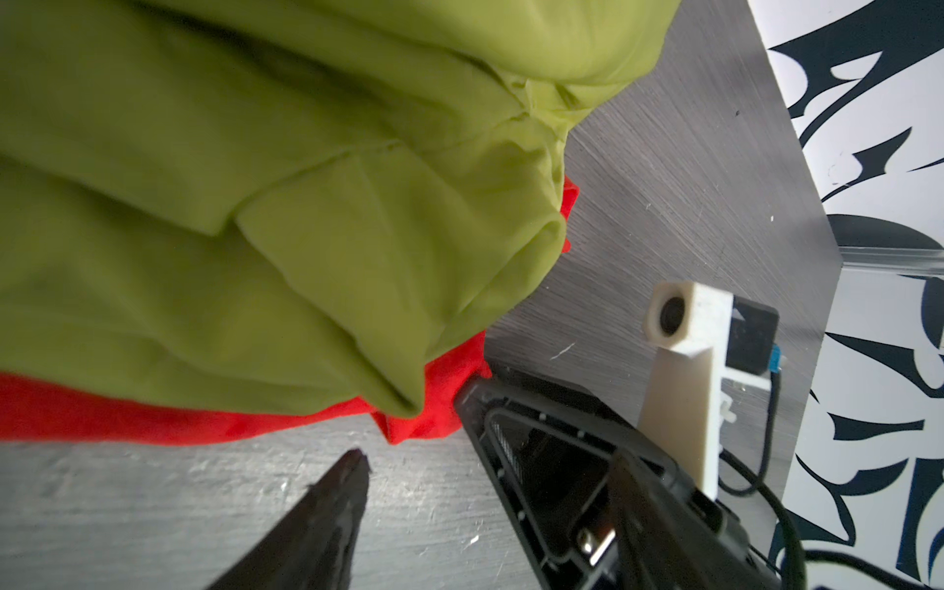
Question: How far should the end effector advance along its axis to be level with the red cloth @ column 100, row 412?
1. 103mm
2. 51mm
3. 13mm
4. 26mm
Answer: 3. 13mm

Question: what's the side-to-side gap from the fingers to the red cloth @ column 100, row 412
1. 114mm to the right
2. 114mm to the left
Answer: 2. 114mm to the left

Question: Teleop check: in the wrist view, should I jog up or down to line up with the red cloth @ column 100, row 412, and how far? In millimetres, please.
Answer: 10mm up

